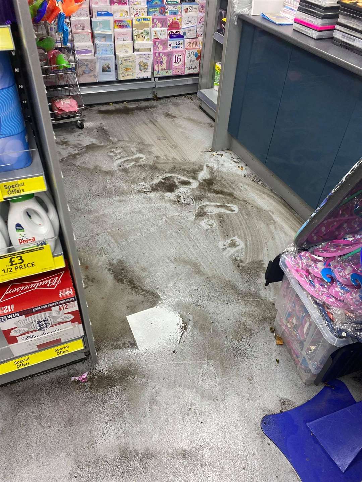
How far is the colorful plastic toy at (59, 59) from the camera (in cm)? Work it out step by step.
Opposite edges: (48, 63), (69, 63)
True span: about 19.8 cm
Apparent span = 69 - 48 = 21 px
Focal length: about 370 px
Depth = focal length * true span / apparent span = 370 * 19.8 / 21 = 348.9 cm
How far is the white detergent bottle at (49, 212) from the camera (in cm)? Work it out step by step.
Opposite edges: (36, 193), (58, 236)
True span: about 18.8 cm
Apparent span = sqrt((58 - 36)^2 + (236 - 193)^2) = 48 px
Depth = focal length * true span / apparent span = 370 * 18.8 / 48 = 144.9 cm
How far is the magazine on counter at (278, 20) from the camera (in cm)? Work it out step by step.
Opposite edges: (260, 15), (292, 23)
True span: about 25.1 cm
Apparent span = sqrt((292 - 260)^2 + (23 - 15)^2) = 33 px
Depth = focal length * true span / apparent span = 370 * 25.1 / 33 = 281.4 cm
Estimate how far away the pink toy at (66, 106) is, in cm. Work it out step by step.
Opposite edges: (51, 106), (78, 106)
True span: about 27.3 cm
Apparent span = 78 - 51 = 27 px
Depth = focal length * true span / apparent span = 370 * 27.3 / 27 = 374.1 cm
